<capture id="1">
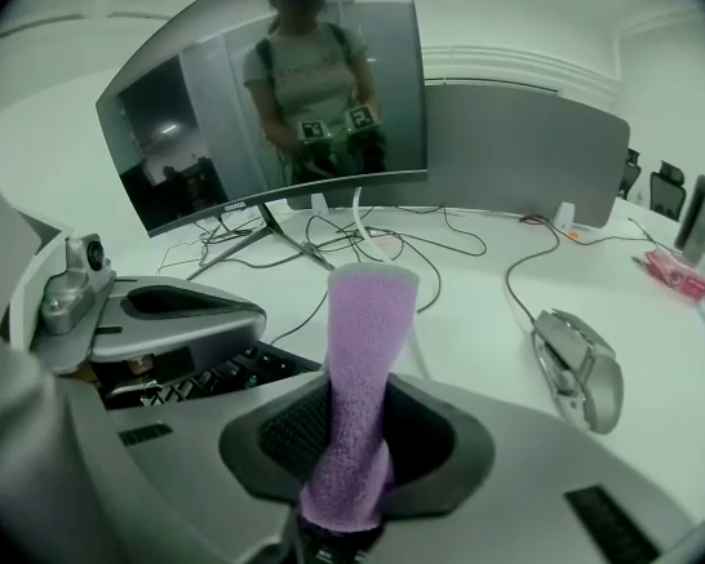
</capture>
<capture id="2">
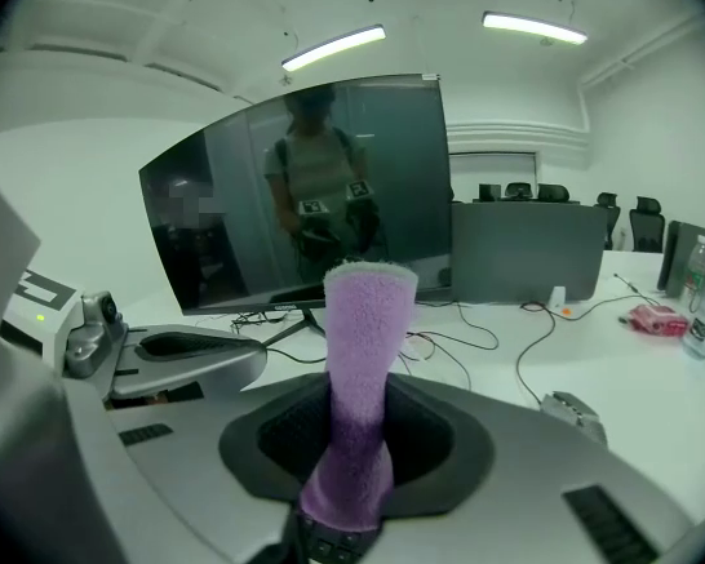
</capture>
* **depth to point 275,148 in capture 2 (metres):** 0.255
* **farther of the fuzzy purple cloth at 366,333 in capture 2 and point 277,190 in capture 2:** point 277,190 in capture 2
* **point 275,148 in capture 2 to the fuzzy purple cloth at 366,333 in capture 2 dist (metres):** 0.307
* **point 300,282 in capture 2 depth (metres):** 0.344
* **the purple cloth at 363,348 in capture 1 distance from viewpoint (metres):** 0.097
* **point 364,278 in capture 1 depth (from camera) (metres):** 0.107
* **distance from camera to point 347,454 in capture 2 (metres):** 0.084
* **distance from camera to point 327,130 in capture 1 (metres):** 0.215
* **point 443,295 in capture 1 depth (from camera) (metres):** 0.210
